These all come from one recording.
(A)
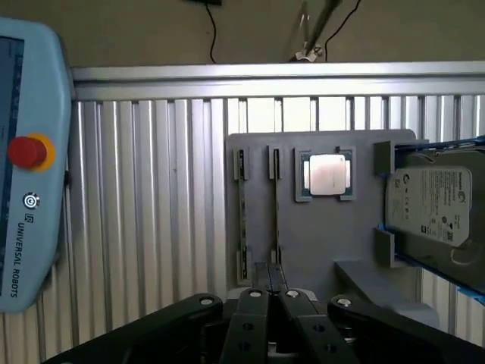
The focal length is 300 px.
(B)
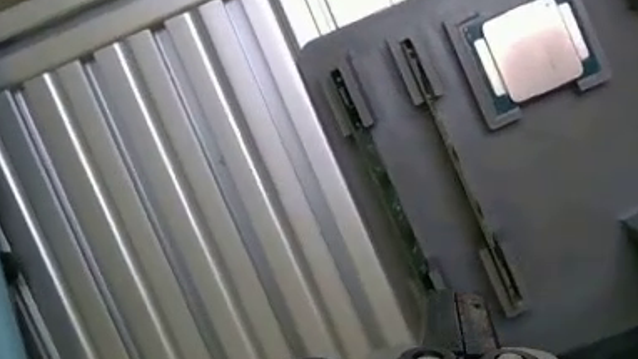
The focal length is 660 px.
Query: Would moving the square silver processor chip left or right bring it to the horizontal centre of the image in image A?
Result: left
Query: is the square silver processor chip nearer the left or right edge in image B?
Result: right
